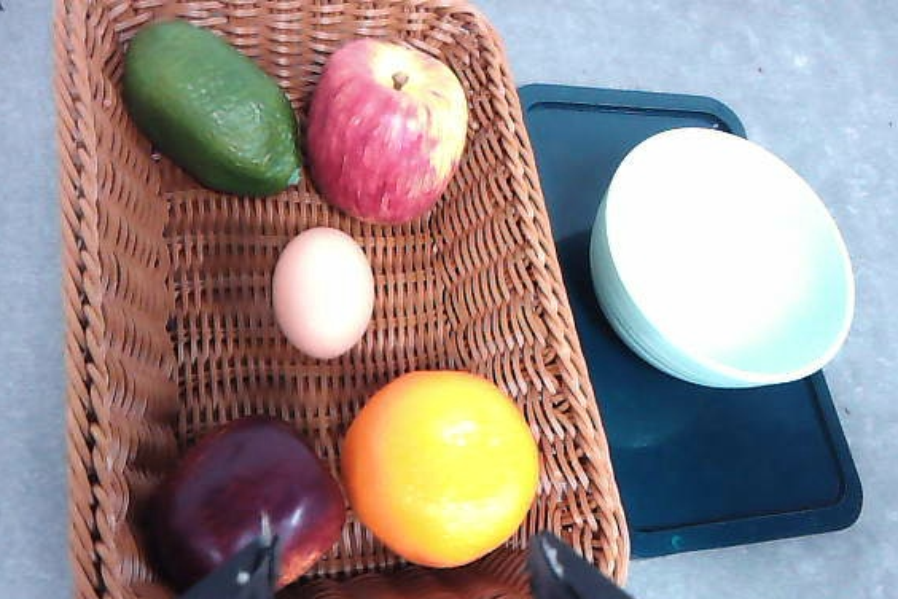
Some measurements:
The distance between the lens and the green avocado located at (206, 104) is 29.6 cm.
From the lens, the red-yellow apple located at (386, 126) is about 29.7 cm away.
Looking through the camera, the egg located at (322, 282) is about 29.7 cm away.
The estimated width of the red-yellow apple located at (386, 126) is 6.7 cm.
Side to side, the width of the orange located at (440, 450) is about 7.4 cm.
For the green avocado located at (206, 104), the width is 5.4 cm.
